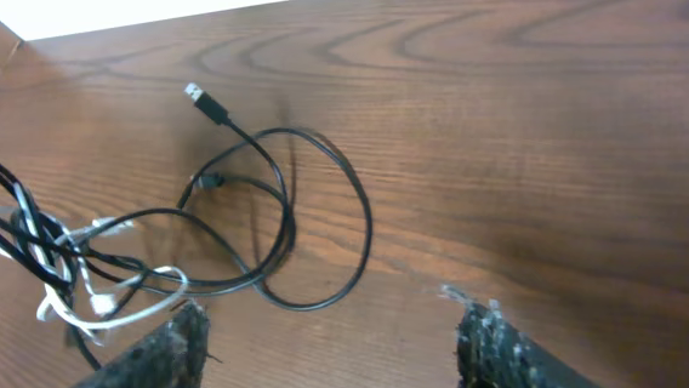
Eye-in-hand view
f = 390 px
Q1. Looking from the camera, how much further away is the point at (165, 49) than the point at (630, 346)? Roughly is fine. Write numbers in words.
A1. thirty-three centimetres

Q2. hey which is further back, the point at (513, 218) or the point at (124, 281)
A2. the point at (124, 281)

Q3. Give me the range from the camera to the point at (685, 126). Roughly is fine. Write numbers in words.
A3. twenty-nine centimetres

